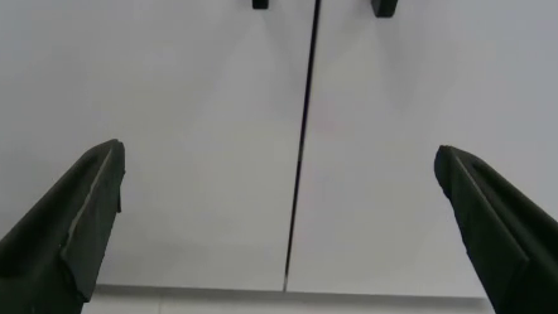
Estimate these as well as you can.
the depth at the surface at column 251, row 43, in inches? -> 11.4 in, roughly.
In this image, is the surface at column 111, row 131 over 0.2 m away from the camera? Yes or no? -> yes
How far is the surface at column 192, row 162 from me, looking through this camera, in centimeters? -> Close to 37.8 cm.
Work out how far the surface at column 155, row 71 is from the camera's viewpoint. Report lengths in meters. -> Estimated at 0.309 m.
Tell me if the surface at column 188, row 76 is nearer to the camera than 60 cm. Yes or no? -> yes
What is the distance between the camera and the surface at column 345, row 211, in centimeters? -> Its depth is about 42.5 cm.
